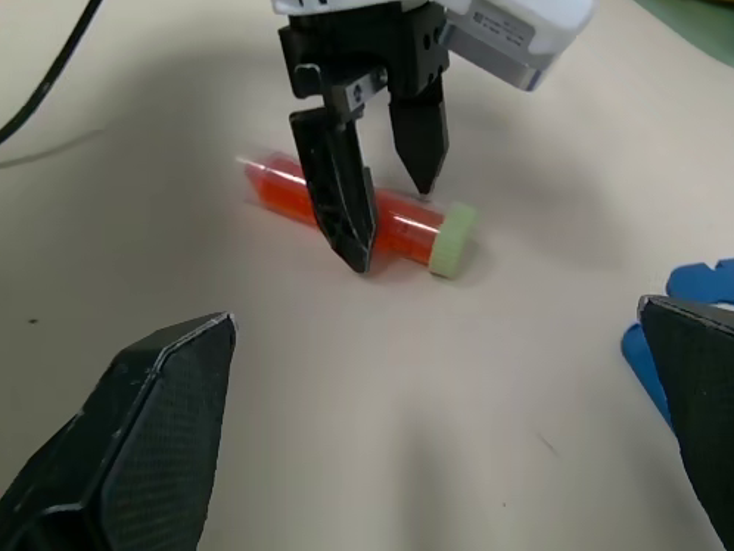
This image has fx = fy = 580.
Input: Say the depth of point 501,270.
Output: 275 mm
Input: Can you estimate how far point 409,479 is from point 220,324?
Output: 127 mm
Input: What distance is point 441,435 from the camera at?
Output: 212 mm
